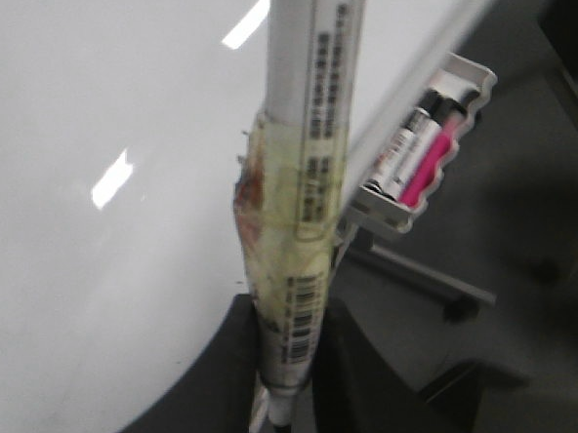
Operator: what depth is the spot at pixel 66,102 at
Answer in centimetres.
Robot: about 17.4 cm
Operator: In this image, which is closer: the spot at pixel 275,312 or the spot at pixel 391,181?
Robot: the spot at pixel 275,312
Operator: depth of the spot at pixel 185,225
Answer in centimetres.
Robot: about 20.3 cm
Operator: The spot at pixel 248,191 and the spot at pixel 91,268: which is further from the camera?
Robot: the spot at pixel 91,268
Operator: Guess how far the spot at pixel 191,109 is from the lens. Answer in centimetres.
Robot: about 20.5 cm
